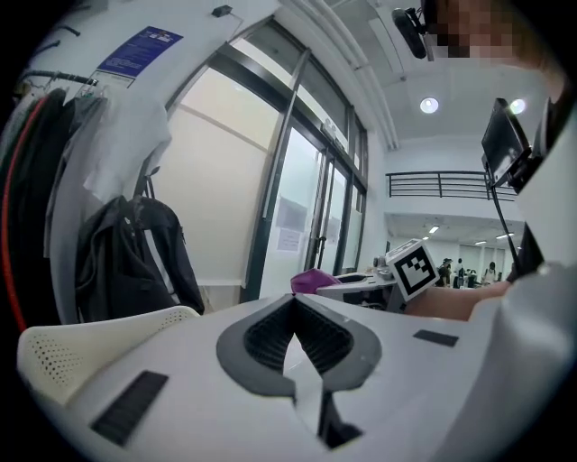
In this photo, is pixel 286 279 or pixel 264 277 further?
pixel 286 279

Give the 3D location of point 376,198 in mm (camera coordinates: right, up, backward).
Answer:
(2022, 683, -2885)

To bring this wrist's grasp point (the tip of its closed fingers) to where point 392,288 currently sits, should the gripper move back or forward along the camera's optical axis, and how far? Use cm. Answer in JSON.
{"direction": "forward", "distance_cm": 4.6}

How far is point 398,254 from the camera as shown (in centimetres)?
16.7

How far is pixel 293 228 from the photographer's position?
1459 millimetres

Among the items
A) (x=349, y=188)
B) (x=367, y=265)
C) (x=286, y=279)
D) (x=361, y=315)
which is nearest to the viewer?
(x=361, y=315)

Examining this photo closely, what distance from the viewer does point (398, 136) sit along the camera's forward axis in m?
3.281

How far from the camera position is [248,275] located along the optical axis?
108.5 cm

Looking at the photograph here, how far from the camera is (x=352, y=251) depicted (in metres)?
2.689

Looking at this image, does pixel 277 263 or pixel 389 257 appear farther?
pixel 277 263

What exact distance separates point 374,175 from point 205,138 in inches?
138.65

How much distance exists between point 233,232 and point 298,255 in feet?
2.666

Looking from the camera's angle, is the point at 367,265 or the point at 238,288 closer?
the point at 238,288

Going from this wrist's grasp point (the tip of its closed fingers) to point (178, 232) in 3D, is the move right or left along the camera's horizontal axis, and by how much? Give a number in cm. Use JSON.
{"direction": "left", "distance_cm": 42.2}

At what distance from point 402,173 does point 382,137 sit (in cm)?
129.3

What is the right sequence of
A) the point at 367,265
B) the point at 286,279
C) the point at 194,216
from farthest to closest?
the point at 367,265 → the point at 286,279 → the point at 194,216

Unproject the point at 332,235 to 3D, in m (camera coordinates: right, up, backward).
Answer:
(0.632, -0.126, -2.033)

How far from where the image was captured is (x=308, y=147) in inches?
60.99

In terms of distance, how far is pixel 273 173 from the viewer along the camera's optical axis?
3.694 feet

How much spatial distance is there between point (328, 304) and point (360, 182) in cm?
311.3

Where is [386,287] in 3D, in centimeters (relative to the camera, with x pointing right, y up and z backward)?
(13.6, -8.6, -16.3)

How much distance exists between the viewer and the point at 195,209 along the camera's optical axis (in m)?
0.821

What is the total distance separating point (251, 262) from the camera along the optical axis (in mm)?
1099

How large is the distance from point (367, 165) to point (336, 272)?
278.4cm

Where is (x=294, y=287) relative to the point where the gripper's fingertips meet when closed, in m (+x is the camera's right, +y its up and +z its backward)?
(-0.002, -0.053, -0.121)

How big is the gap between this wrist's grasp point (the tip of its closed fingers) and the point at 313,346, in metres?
0.045

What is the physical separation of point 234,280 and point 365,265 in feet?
9.275
